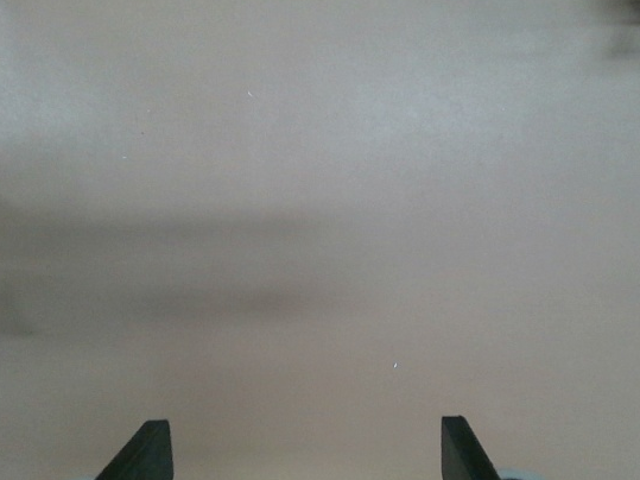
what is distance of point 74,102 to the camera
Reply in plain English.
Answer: Close to 57.0 centimetres.
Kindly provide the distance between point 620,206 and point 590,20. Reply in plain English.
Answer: approx 22.2 centimetres
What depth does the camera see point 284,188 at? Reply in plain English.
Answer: Looks like 57.6 centimetres.
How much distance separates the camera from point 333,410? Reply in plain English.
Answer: Estimated at 63.2 centimetres.
